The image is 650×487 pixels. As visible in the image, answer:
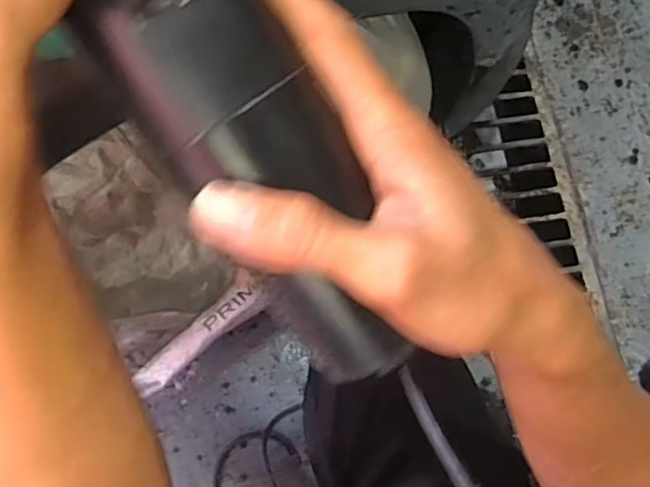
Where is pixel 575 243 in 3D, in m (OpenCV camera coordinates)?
(0.452, 0.001, 1.038)

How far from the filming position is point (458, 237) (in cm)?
19.3

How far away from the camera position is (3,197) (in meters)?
0.184

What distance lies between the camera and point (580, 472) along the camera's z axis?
12.05 inches

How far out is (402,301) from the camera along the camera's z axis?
0.186 metres

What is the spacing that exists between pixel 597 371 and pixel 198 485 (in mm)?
805

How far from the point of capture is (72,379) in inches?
9.12

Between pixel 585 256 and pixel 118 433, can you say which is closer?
pixel 118 433

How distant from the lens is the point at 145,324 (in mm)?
649

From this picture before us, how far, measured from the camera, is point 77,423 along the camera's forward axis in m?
0.237

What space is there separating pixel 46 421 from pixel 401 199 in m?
0.150

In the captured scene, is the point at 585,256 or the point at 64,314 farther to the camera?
the point at 585,256

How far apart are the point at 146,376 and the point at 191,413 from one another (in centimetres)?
15.4

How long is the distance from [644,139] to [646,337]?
0.382 meters

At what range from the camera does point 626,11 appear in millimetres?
1170

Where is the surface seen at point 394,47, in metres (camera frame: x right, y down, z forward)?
(0.068, -0.188, 0.571)

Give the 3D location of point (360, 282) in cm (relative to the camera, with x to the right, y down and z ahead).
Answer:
(1.1, 1.2, 18.5)

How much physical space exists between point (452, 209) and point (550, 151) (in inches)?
38.80

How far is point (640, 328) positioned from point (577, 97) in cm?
45.3

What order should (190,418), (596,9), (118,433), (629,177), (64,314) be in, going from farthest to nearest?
(596,9) → (629,177) → (190,418) → (118,433) → (64,314)

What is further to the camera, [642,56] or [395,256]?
[642,56]

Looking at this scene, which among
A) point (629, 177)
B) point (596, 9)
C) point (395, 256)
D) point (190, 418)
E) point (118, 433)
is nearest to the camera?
point (395, 256)

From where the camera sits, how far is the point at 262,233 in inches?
7.27
